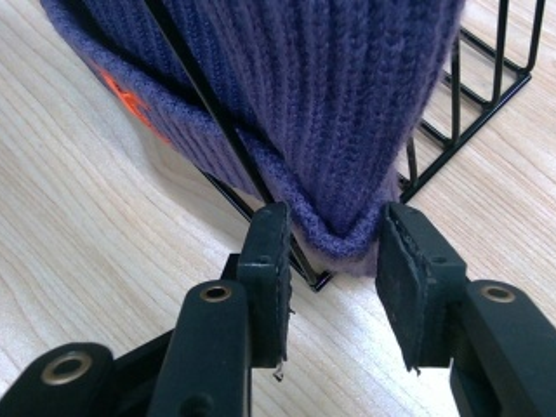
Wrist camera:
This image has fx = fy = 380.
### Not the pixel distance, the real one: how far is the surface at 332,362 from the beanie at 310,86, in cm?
About 11.2 cm apart.

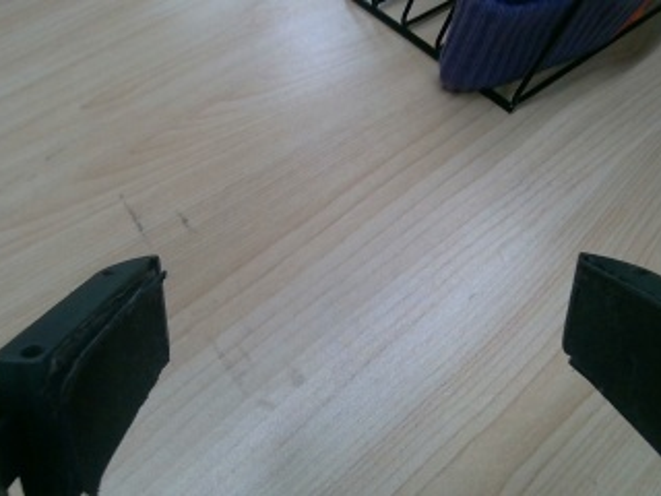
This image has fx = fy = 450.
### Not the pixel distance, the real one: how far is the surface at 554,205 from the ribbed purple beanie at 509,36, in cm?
About 8.9 cm apart.

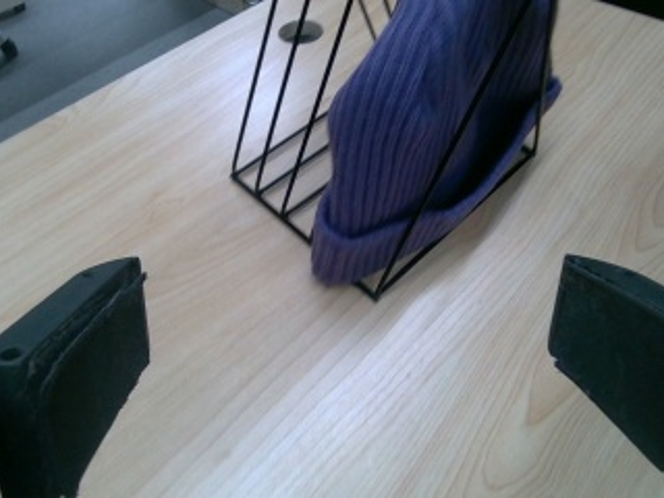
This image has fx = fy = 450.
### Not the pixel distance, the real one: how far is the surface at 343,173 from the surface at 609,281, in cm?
About 16.1 cm apart.

